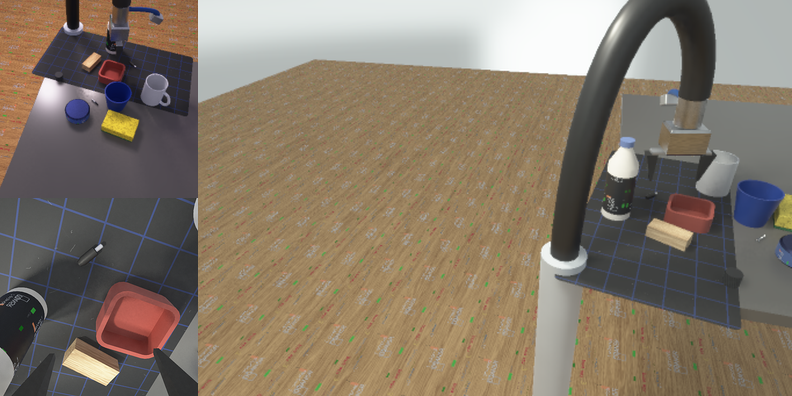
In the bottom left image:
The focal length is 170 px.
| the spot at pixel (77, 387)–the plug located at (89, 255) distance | 9.7 inches |
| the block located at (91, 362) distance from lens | 10.0 inches |
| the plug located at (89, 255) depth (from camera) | 8.0 inches |
